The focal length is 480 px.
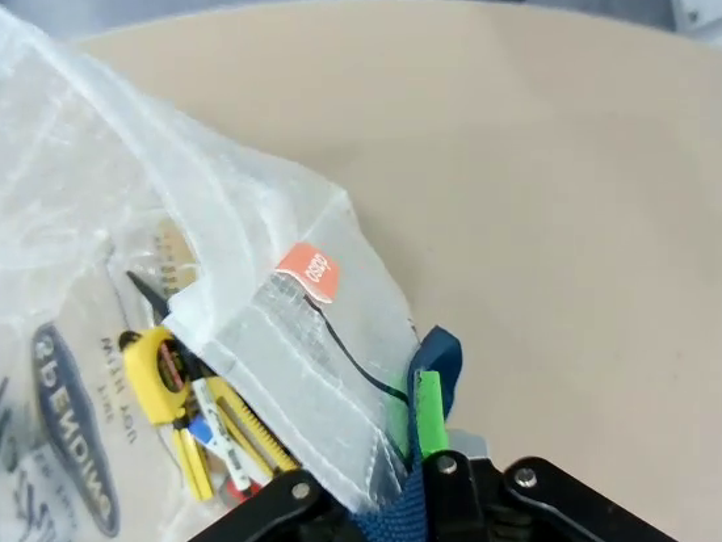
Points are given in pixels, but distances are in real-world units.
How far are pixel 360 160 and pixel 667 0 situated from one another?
163.6 cm

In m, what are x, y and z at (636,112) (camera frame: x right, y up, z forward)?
(0.252, 0.150, 0.372)

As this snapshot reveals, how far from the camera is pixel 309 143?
1.176 ft

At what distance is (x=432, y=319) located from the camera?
1.227 feet

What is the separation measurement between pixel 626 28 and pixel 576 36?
6.3 cm

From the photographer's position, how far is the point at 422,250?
0.37m

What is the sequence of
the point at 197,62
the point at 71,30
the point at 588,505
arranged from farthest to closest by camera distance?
the point at 71,30 > the point at 197,62 > the point at 588,505

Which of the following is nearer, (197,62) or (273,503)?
(273,503)

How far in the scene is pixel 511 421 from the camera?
1.266 feet

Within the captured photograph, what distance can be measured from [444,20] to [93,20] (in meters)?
1.29

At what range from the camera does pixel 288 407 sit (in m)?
0.09

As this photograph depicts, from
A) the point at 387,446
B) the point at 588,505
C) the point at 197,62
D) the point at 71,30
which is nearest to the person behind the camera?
the point at 588,505

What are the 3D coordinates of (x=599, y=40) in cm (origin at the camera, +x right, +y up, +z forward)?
(21.7, 21.5, 36.4)

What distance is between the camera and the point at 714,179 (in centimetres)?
38.3

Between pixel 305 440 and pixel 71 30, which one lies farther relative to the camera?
pixel 71 30

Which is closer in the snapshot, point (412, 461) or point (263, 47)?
point (412, 461)

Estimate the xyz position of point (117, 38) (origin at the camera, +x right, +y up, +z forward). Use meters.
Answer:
(-0.212, 0.206, 0.344)

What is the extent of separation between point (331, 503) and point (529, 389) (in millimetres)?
331

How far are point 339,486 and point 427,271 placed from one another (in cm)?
29.0

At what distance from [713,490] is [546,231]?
406mm

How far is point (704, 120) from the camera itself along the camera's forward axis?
1.237 ft

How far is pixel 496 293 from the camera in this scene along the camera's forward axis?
37.6 cm

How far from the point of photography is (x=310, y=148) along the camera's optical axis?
359 millimetres
